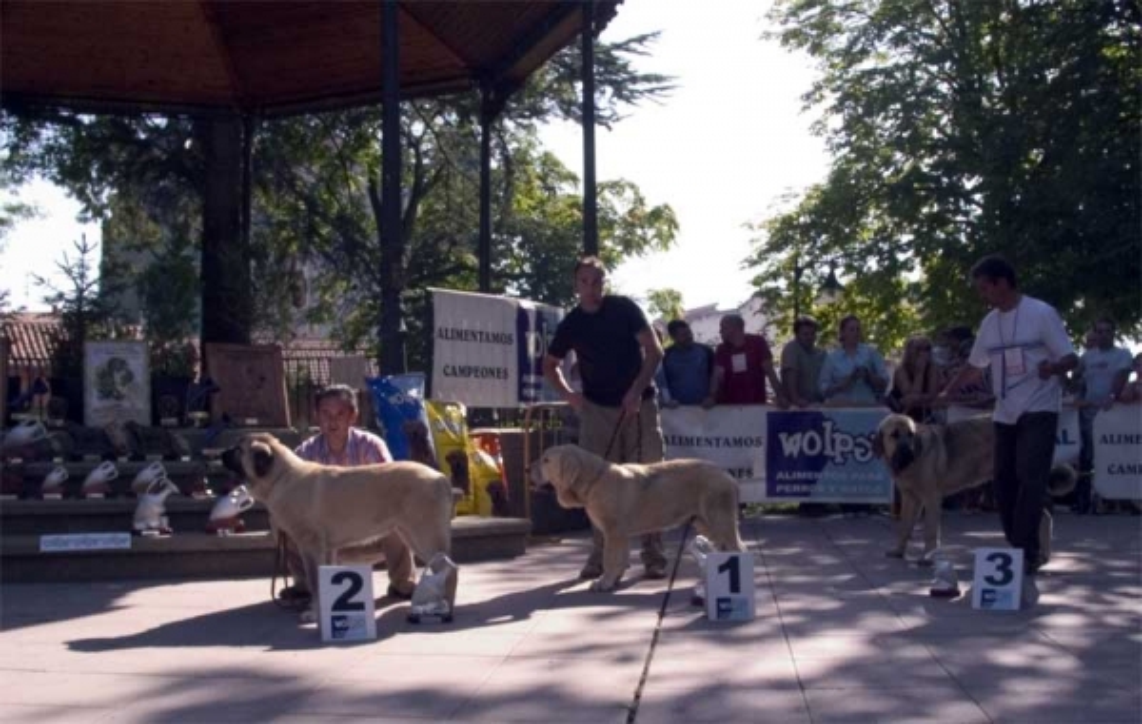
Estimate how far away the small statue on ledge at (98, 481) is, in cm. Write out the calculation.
Edge pixels: (112, 461), (87, 497)
True size ≈ 33.7 cm
Size in the image = sqrt((112 - 87)^2 + (497 - 461)^2) = 44 px
Focal length ≈ 1470 px
Depth = focal length * true size / size in the image = 1470 * 33.7 / 44 = 1125.9 cm
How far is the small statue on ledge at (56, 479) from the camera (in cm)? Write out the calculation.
Edge pixels: (60, 463), (49, 499)
True size ≈ 28.4 cm
Size in the image = sqrt((60 - 49)^2 + (499 - 463)^2) = 38 px
Depth = focal length * true size / size in the image = 1470 * 28.4 / 38 = 1098.6 cm
